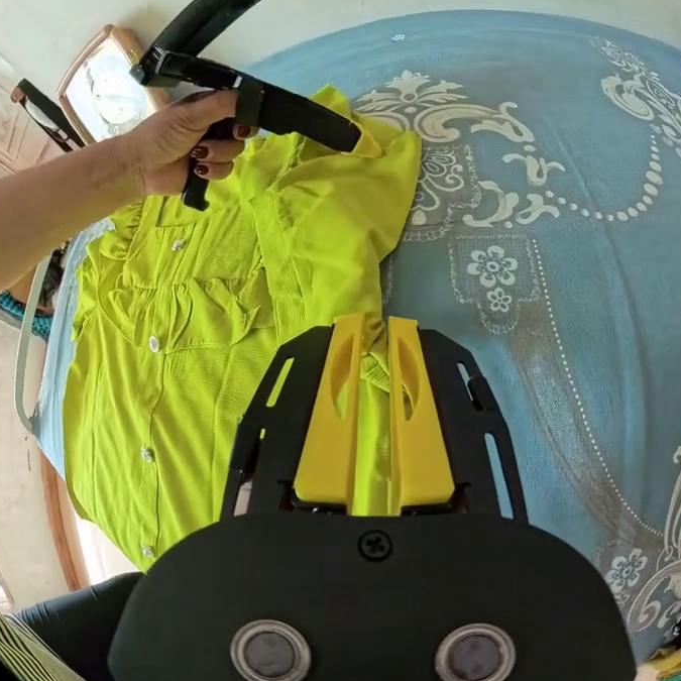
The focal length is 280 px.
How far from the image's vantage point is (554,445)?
5.45 inches

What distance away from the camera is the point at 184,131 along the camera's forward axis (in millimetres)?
141

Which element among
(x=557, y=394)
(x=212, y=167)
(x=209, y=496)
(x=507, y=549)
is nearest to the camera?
(x=507, y=549)

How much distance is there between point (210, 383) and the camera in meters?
0.254

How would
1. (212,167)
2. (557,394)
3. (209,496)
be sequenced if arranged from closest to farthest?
1. (557,394)
2. (212,167)
3. (209,496)

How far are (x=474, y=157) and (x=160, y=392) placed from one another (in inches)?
15.62

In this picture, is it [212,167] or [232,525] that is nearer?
[232,525]

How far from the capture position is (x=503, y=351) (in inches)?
6.49

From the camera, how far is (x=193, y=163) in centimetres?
17.9

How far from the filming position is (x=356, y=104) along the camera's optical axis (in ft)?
0.880

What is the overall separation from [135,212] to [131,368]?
0.283m

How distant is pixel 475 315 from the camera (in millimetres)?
177

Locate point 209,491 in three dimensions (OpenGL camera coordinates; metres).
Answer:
(-0.125, -0.141, -0.230)

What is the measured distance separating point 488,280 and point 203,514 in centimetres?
31.9

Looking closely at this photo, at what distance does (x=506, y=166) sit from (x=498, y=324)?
0.147 m

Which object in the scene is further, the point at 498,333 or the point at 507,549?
the point at 498,333

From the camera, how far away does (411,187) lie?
0.213m

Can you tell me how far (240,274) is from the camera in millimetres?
262

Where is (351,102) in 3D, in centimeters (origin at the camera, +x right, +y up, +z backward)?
(0.6, 29.2, -27.3)

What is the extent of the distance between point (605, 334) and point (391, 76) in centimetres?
38.1

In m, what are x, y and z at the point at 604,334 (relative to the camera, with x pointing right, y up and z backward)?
(0.176, 0.002, -0.136)

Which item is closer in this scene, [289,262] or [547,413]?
[547,413]

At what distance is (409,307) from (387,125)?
0.199 metres
